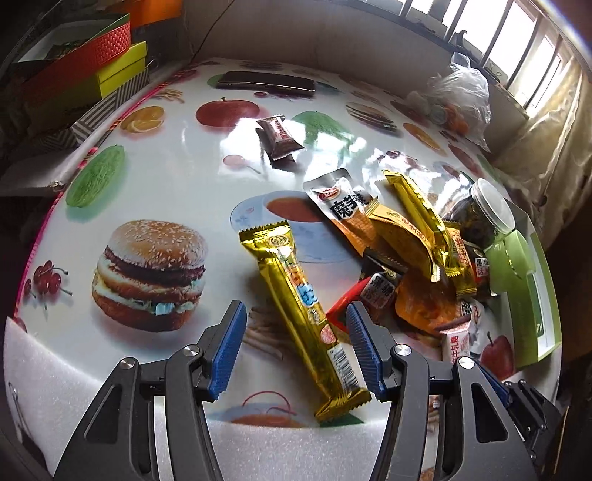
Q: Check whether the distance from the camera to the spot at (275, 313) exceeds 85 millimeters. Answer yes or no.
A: yes
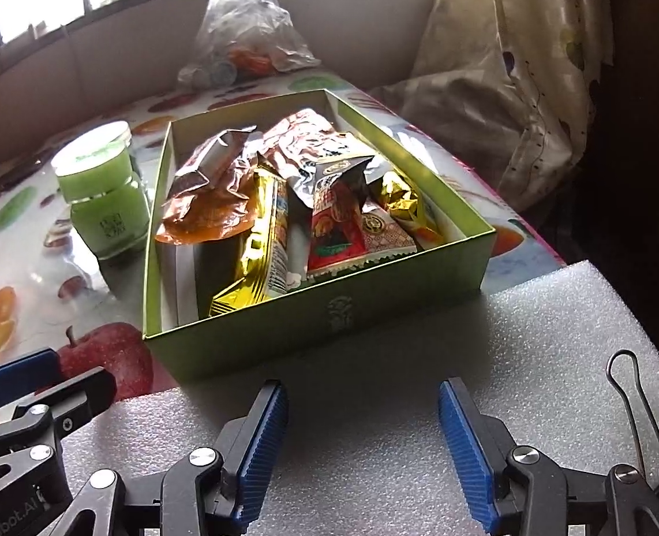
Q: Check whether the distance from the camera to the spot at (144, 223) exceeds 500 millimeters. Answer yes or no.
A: no
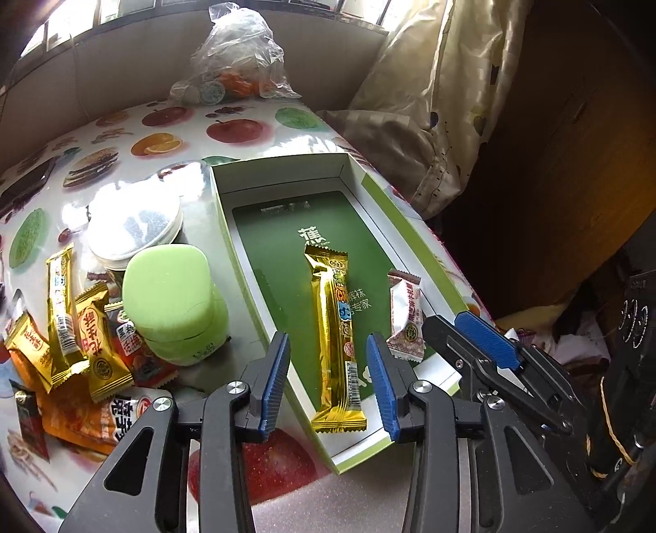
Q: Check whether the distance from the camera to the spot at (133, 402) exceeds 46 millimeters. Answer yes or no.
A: yes
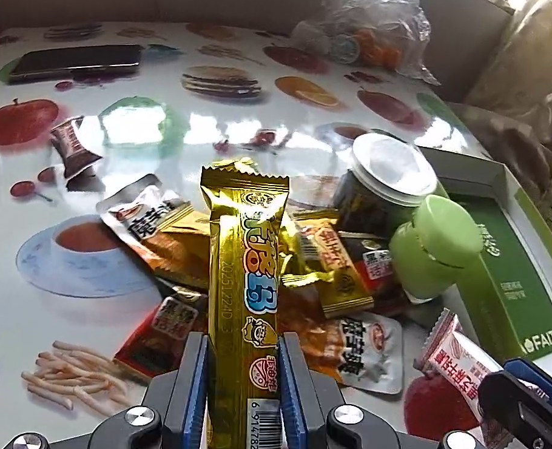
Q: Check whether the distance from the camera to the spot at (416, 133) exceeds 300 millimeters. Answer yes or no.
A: yes
